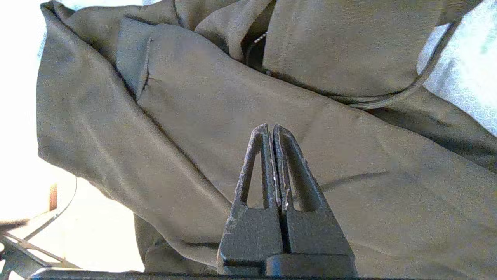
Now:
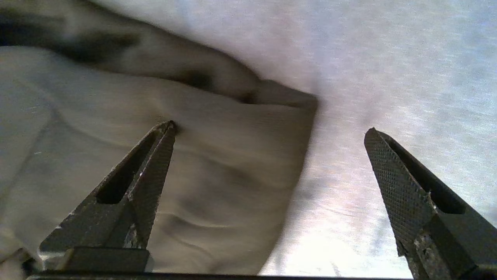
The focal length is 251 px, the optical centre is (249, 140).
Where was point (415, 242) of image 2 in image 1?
on the gripper
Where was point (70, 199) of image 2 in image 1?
[383, 229]
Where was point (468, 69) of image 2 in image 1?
out of view
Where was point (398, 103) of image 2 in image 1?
out of view
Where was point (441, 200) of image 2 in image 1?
on the gripper
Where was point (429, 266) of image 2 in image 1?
on the gripper
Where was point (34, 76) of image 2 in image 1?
[427, 150]
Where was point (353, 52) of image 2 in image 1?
out of view
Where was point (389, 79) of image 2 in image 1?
out of view
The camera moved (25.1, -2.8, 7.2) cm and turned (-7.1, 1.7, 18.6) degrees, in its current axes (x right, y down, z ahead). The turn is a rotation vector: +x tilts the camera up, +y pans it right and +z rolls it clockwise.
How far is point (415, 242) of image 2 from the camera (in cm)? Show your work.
Match in image 1: it moves with the camera, so can't triangulate
Depth by eye ≈ 7.9 cm
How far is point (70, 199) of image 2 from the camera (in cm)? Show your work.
Match in image 1: (383, 229)
Lens distortion: small
With the camera's turn undone = (383, 229) rotated by (7.1, -1.7, -18.6) degrees = (386, 151)
Parallax in x = 386 - 70 = 316 px
Pixels from centre = 386 - 249 = 137 px
Depth = (focal length × move right - pixels from centre × move ahead) / parallax = (251 × 25.1 - 137 × 7.2) / 316 = (6300.1 - 986.4) / 316 = 5313.7 / 316 = 16.8 cm
